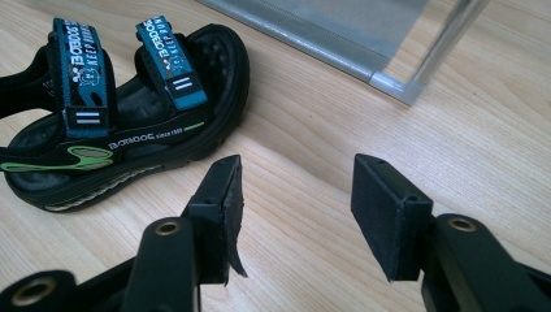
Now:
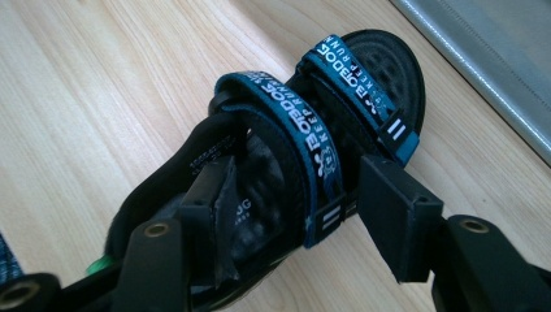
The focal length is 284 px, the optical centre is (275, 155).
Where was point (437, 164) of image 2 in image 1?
[267, 102]
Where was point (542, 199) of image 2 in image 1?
[353, 100]
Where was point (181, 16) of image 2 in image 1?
hidden
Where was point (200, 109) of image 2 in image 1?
hidden
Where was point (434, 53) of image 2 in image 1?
[246, 28]
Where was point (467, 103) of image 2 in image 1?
[279, 52]
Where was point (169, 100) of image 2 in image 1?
hidden
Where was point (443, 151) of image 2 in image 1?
[270, 91]
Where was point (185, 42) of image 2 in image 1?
hidden
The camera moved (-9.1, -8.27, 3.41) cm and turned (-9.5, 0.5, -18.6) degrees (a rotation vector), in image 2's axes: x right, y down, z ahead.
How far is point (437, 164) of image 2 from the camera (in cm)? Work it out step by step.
In image 1: (267, 102)
Lens distortion: small
With the camera's turn undone = (267, 102) rotated by (9.5, -0.5, 18.6) degrees = (290, 52)
Shift in x = 290 - 437 = -147 px
Pixels from centre = 290 - 275 = 15 px
Depth = (focal length · move right - pixels from centre · move ahead) / shift = (284 · (-9.1) - 15 · 3.41) / (-147) = (-2584.4 - 51.15) / (-147) = -2635.55 / (-147) = 17.9 cm
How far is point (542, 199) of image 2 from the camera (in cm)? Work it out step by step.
In image 1: (353, 100)
Lens distortion: small
With the camera's turn undone = (353, 100) rotated by (9.5, -0.5, 18.6) degrees = (375, 79)
Shift in x = 375 - 542 = -167 px
Pixels from centre = 375 - 275 = 100 px
Depth = (focal length · move right - pixels from centre · move ahead) / shift = (284 · (-9.1) - 100 · 3.41) / (-167) = (-2584.4 - 341) / (-167) = -2925.4 / (-167) = 17.5 cm
